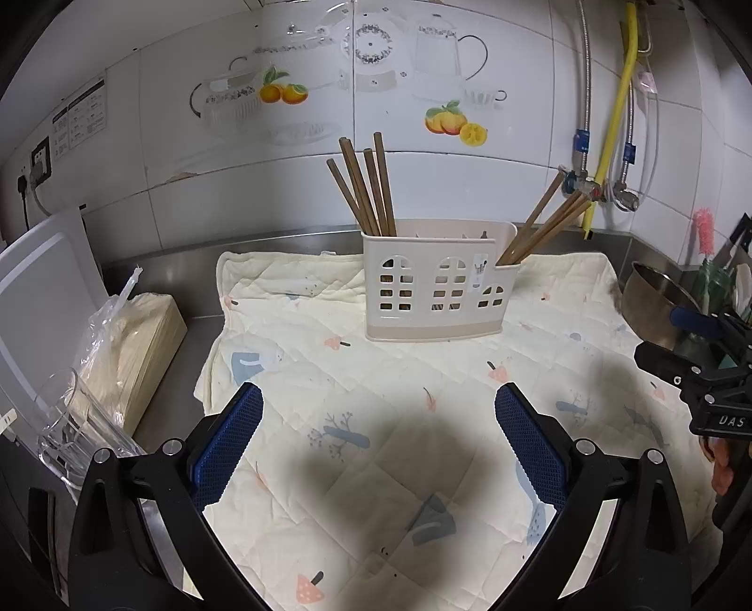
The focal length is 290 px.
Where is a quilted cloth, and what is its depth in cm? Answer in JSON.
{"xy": [379, 486], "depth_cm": 21.3}
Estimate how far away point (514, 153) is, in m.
0.383
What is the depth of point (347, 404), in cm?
28.8
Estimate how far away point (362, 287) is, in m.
0.417
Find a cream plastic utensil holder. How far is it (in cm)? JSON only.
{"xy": [437, 283], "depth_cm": 32.6}
